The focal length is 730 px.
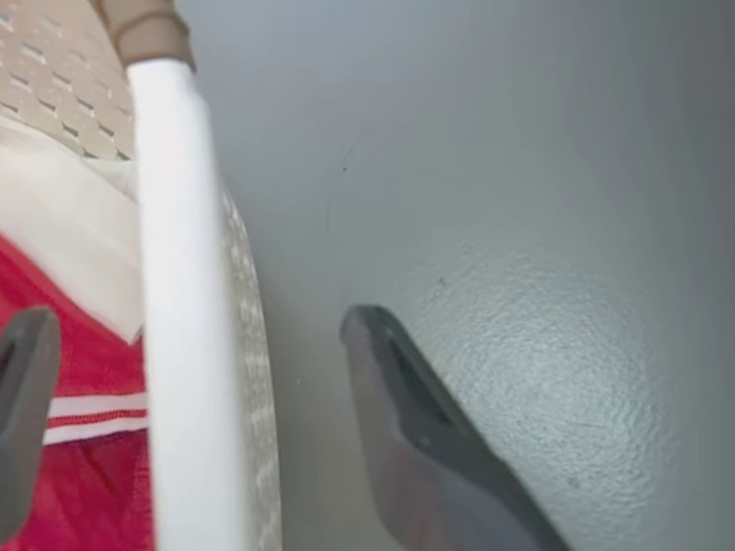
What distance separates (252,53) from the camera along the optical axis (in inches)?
9.23

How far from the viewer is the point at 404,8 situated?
0.783 feet

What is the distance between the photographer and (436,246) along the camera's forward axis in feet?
0.74

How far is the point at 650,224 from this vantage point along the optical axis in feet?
0.75

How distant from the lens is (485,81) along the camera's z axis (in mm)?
236

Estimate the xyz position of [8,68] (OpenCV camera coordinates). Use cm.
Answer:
(-8.9, -5.3, 16.6)

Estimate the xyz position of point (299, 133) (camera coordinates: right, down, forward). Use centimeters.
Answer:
(-2.1, -4.5, 23.0)

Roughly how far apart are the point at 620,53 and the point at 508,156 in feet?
0.14

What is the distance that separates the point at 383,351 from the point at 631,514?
143 millimetres

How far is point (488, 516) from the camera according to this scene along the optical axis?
0.247 ft

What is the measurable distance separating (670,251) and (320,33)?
121 millimetres

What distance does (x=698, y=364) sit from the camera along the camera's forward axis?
0.22 m

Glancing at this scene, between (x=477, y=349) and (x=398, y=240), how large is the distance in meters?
0.04

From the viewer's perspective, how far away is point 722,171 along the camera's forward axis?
22.7 cm

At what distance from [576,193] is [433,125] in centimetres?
4.5

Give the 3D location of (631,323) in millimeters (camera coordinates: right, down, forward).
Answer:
(71, 13, 225)

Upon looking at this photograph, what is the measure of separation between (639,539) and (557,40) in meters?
0.14

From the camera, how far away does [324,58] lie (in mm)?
236
